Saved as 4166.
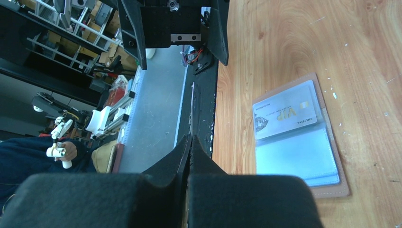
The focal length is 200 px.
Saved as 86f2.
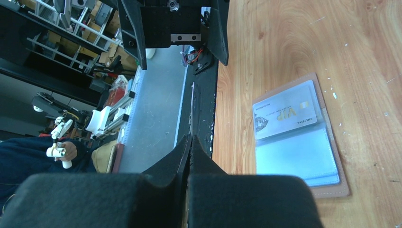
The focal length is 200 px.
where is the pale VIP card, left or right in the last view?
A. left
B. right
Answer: B.
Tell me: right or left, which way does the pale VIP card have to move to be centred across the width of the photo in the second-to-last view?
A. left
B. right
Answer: A.
